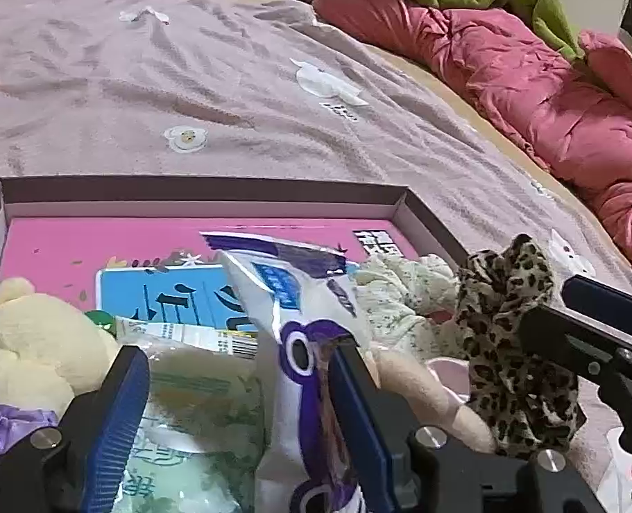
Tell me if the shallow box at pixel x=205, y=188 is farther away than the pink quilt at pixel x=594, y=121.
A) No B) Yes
A)
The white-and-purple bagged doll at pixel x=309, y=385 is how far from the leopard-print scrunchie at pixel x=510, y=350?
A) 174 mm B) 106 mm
B)
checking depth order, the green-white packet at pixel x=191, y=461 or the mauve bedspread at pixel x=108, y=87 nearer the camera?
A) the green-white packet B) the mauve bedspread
A)
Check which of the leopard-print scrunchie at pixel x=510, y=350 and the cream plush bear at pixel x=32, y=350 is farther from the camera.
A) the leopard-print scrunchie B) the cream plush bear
A)
